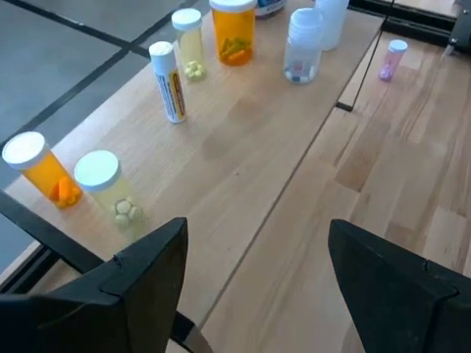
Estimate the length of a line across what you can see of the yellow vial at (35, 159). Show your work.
Real size ≈ 6.5 cm
Endpoints: (13, 137), (77, 201)
Size in pixels = √((77 - 13)² + (201 - 137)²) = 91 px
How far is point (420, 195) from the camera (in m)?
0.410
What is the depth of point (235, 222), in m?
0.237
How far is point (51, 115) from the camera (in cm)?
170.1
